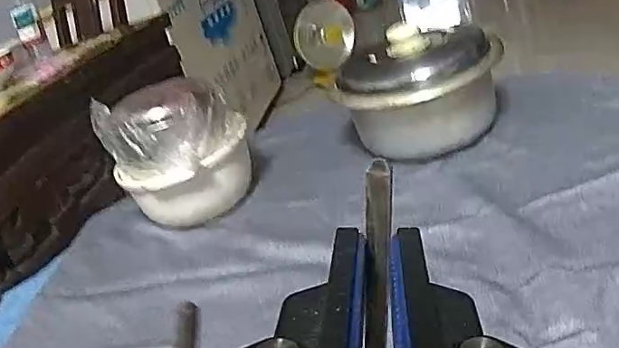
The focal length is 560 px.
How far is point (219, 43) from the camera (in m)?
2.296
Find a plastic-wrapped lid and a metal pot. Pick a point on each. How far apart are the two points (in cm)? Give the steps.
Plastic-wrapped lid: at (166, 127), depth ~ 60.9 cm
Metal pot: at (417, 98), depth ~ 60.3 cm
Gap in the image plane ~ 28.6 cm
Depth gap = 60.9 - 60.3 = 0.6 cm
Straight-line distance = sqrt(gap in the image plane**2 + depth gap**2) = sqrt(28.6**2 + 0.6**2) = 28.6 cm
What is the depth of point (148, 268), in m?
0.581
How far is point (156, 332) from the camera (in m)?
0.472
